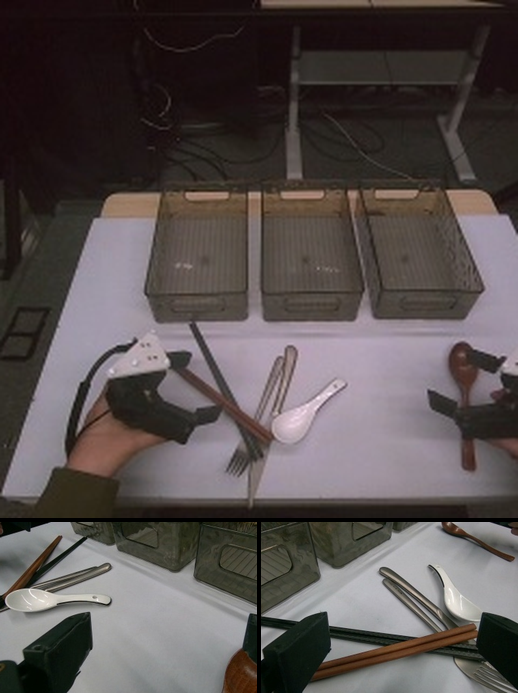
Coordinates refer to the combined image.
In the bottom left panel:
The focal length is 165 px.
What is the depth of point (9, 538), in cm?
43.3
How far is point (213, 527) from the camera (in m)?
0.18
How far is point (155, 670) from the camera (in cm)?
15.2
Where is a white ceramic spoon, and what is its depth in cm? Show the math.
Location: (36, 598)
Opposite edges: (4, 600), (111, 600)
Apparent size = 111 - 4 = 107 px
True size ≈ 13.4 cm
Distance = focal length * true size / apparent size = 165 * 13.4 / 107 = 20.7 cm
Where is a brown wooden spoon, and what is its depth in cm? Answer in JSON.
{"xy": [248, 677], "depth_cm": 12.3}
